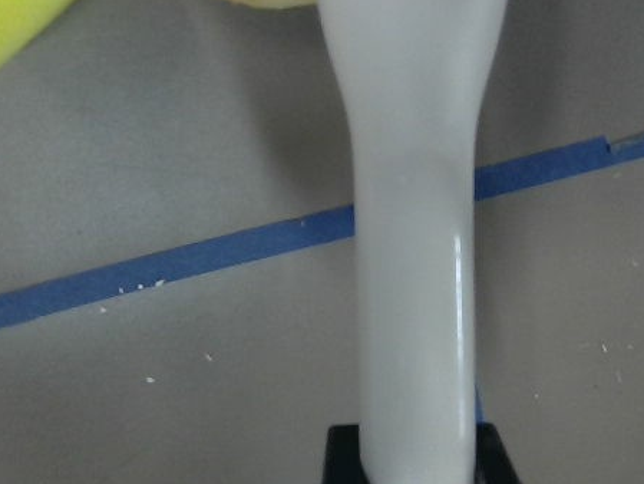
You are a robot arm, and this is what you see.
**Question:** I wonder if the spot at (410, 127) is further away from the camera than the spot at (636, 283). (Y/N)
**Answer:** N

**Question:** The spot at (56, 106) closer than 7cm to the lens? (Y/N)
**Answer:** N

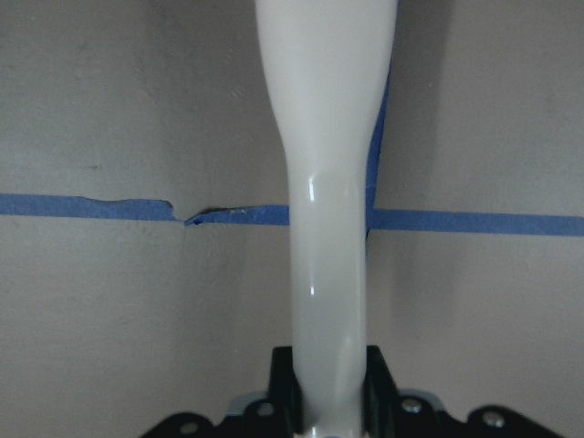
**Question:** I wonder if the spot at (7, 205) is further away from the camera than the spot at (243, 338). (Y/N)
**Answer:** N

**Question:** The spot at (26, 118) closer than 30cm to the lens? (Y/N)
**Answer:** Y

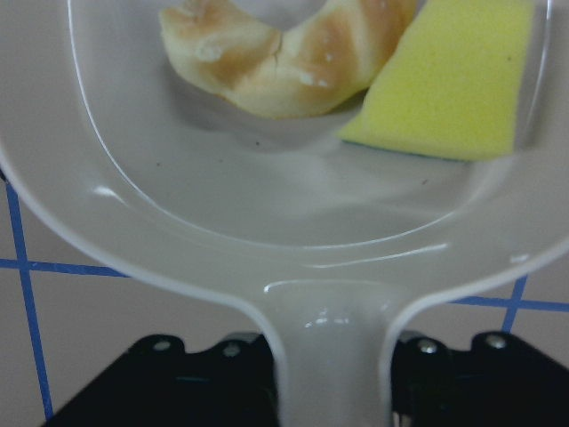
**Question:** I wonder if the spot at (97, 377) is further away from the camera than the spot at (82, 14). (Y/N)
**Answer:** N

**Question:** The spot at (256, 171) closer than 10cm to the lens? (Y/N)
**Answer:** N

